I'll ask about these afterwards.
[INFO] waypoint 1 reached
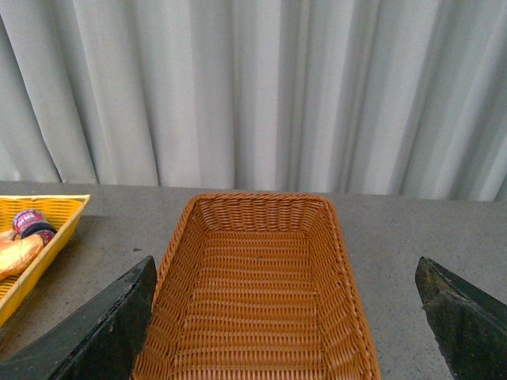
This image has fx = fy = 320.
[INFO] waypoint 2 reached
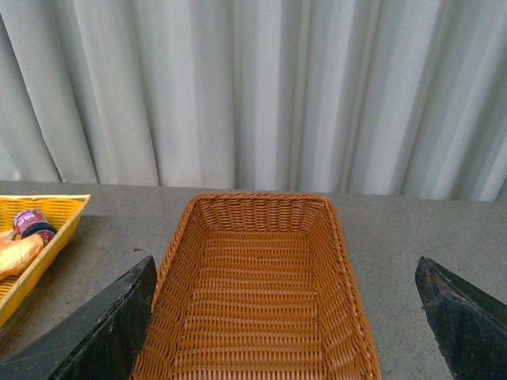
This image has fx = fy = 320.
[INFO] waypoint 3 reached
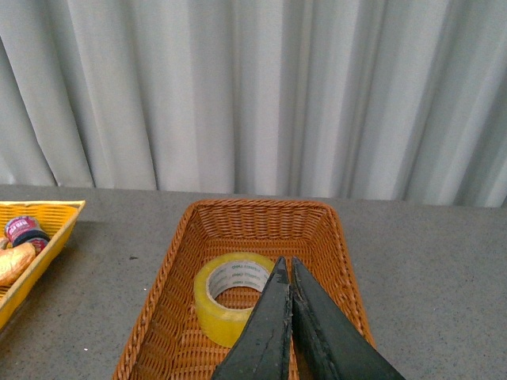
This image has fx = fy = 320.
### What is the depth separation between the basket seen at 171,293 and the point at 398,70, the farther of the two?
About 16.9 cm.

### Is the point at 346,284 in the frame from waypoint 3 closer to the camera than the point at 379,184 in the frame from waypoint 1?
Yes.

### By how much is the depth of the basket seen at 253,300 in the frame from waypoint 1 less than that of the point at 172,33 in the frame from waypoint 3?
10.2 cm.

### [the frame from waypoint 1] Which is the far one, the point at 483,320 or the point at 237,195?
The point at 237,195.

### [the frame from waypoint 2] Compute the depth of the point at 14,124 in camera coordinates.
About 63.8 cm.

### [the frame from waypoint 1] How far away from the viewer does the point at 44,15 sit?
About 54.0 cm.

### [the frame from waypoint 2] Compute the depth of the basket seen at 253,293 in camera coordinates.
About 43.1 cm.

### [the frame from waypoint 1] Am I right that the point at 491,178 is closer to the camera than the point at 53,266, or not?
No.

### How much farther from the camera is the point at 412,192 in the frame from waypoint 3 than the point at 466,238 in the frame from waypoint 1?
14.6 cm.

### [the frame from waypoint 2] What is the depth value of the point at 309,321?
About 39.6 cm.

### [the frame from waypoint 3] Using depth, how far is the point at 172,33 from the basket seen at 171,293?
About 41.7 cm.

